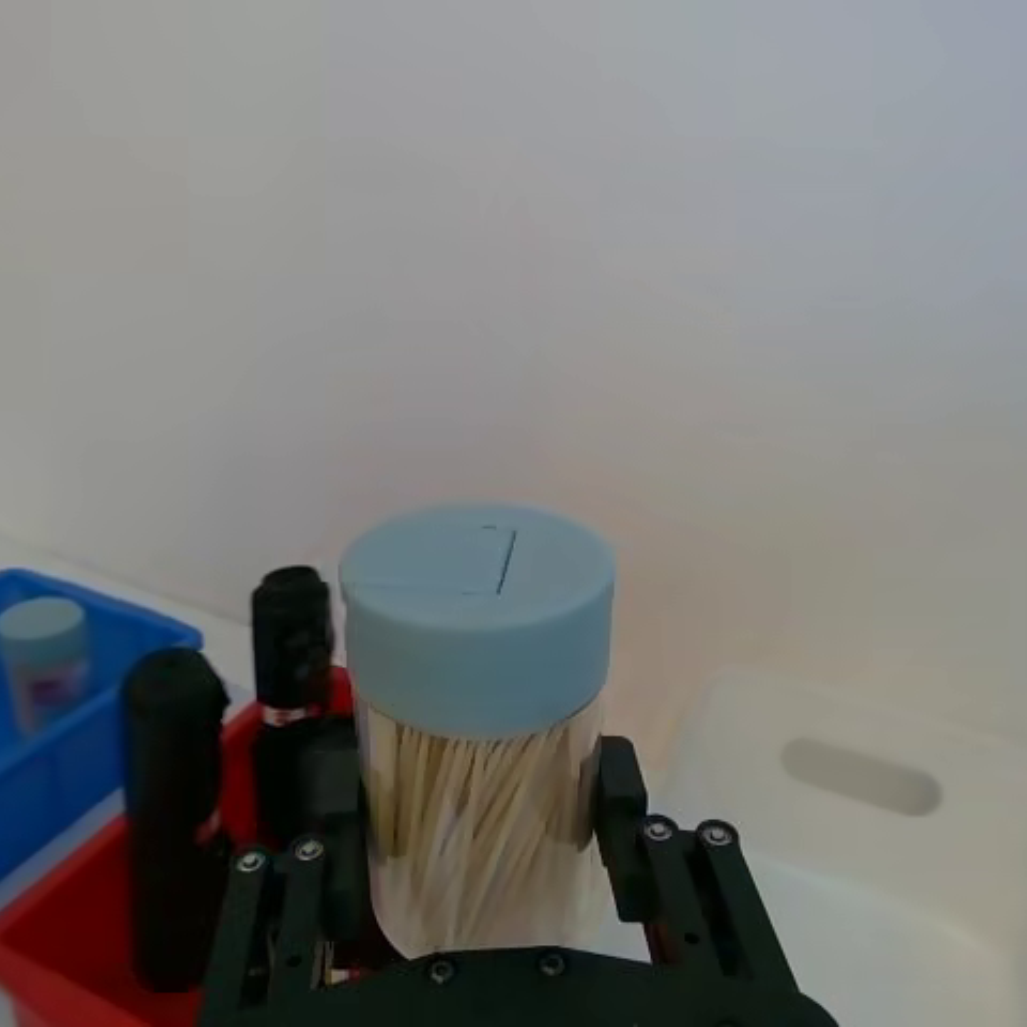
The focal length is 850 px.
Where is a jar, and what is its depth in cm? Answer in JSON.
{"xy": [478, 604], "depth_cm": 12.7}
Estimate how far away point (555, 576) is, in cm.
13.6
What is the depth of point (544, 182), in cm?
45.4
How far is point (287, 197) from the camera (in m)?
0.53
